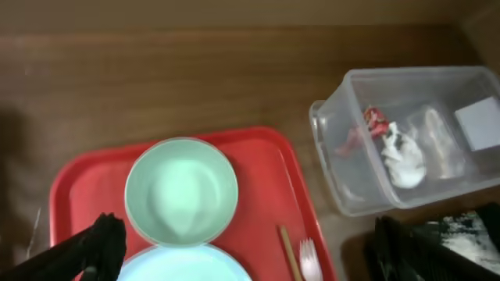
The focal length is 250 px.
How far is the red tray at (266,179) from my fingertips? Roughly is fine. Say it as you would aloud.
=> two hundred sixty-five millimetres
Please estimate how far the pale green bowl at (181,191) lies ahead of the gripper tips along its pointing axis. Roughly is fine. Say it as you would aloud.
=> one hundred eighty-seven millimetres
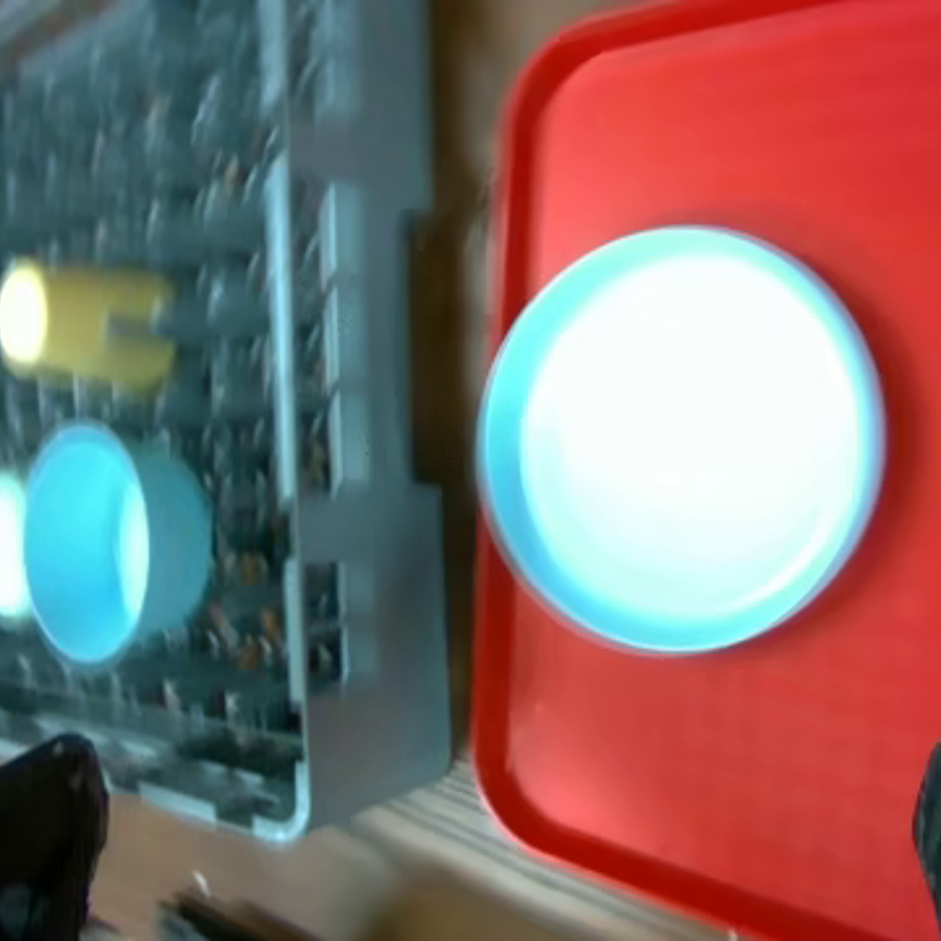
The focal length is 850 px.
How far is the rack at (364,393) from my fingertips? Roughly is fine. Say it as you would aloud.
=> three hundred fifty-five millimetres
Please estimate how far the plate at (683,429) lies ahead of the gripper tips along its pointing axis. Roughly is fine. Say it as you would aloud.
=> two hundred ninety-four millimetres
